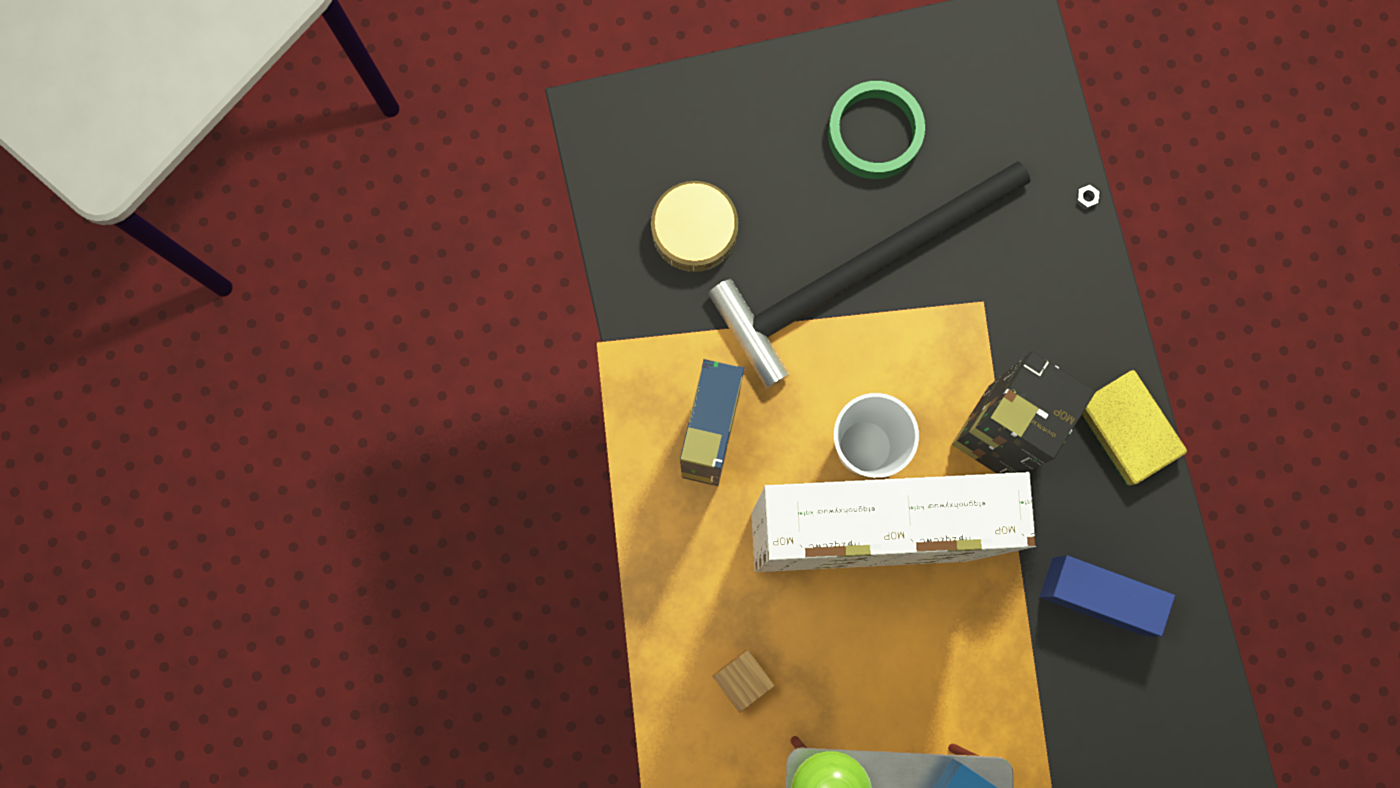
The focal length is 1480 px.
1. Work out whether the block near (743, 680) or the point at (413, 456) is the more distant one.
The point at (413, 456).
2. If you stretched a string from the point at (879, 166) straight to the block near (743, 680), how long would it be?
1.7 ft.
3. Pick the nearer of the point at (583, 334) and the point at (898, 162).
The point at (898, 162).
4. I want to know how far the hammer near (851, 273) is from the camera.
4.7 ft.
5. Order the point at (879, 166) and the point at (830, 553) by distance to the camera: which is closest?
The point at (830, 553).
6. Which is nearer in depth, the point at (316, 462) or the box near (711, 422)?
The box near (711, 422).
